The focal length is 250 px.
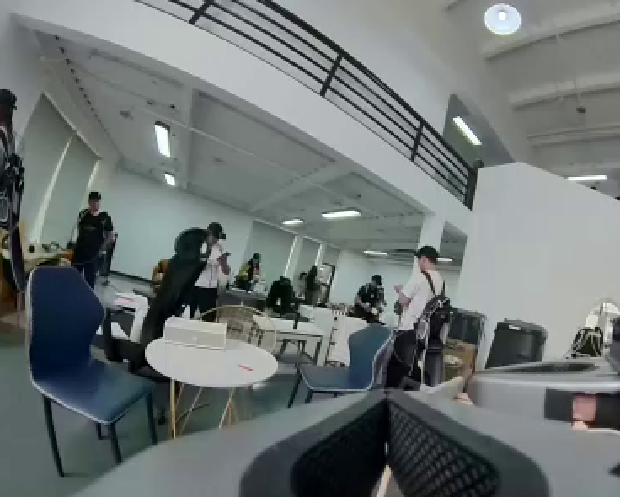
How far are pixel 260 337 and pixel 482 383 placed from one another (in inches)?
98.54

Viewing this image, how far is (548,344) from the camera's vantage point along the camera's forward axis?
7.324ft

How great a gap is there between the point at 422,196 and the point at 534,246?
1.915 m

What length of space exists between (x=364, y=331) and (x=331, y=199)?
3.630m

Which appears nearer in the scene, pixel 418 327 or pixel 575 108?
pixel 418 327

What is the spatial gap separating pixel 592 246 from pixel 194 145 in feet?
20.664

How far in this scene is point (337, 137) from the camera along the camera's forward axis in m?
2.609

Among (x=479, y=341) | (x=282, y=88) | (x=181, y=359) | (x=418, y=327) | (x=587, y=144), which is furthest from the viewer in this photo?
(x=587, y=144)

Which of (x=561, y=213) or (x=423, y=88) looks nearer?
(x=561, y=213)

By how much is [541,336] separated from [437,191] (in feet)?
7.919

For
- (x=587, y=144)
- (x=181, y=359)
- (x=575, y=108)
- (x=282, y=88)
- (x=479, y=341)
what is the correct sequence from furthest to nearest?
1. (x=587, y=144)
2. (x=575, y=108)
3. (x=479, y=341)
4. (x=282, y=88)
5. (x=181, y=359)

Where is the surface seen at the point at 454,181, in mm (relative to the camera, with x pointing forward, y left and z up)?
(3899, -2447, 1244)

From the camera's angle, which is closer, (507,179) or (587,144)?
(507,179)

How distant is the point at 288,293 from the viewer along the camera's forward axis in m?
5.918

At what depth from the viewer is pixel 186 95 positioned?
246.9 centimetres

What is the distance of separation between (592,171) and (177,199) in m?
11.432

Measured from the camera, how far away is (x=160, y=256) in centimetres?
649.5

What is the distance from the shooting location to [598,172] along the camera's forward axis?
4082 mm

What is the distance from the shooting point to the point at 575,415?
0.071 meters

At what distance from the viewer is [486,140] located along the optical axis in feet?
15.095

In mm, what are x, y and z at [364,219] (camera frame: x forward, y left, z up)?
(5370, -1149, 628)

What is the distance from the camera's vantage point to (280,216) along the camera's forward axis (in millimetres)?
6558

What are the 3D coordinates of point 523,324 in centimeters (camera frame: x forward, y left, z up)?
(206.0, -229.3, -83.5)
